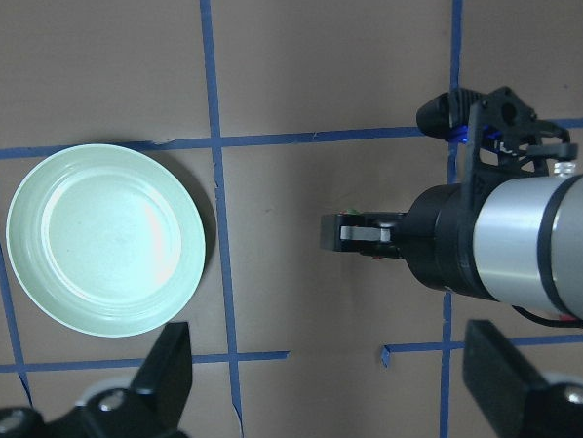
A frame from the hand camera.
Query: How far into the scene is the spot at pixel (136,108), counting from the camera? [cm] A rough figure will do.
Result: 45 centimeters or so.
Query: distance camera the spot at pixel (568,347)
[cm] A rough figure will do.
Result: Depth: 51 centimeters.
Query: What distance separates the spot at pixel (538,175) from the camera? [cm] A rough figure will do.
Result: About 28 centimeters.
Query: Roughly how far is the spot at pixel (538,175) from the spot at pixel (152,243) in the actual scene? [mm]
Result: Around 357 millimeters, point to point.
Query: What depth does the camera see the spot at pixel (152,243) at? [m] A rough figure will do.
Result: Close to 0.47 meters.
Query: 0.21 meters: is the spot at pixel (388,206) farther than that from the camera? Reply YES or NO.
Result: YES.
